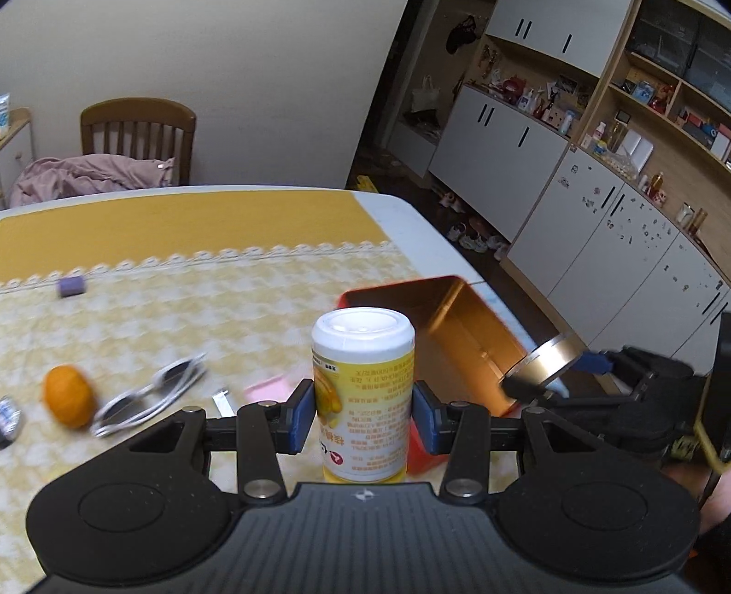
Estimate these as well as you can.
Range to the spot at pixel column 487, row 113, in centimetres? Format: JSON
Answer: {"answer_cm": 207.4}
From this vantage point, how far off is the spot at pixel column 447, row 422, in centimetres? Format: JSON
Answer: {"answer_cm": 10.3}
Could you check which is nearer to the camera, the spot at pixel column 388, row 439 or the spot at pixel column 451, row 270? Format: JSON
Answer: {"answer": "spot at pixel column 388, row 439"}
Say the depth of the spot at pixel column 543, row 464. Measure in centimetres. Format: JSON
Answer: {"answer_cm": 6.0}
depth from camera for the spot at pixel column 517, row 91
Measure in centimetres. Format: JSON
Answer: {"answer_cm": 211.6}
Let me know whether the spot at pixel column 459, row 179 is farther from the camera than 120 cm. Format: JSON
Answer: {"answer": true}
How far is the spot at pixel column 451, row 270 away from the spot at pixel column 447, row 422, in centimetres? Format: JSON
Answer: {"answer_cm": 48.2}
distance from the spot at pixel column 459, row 179 to the spot at pixel column 487, row 113, in centimetres? Format: JSON
Answer: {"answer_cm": 56.3}
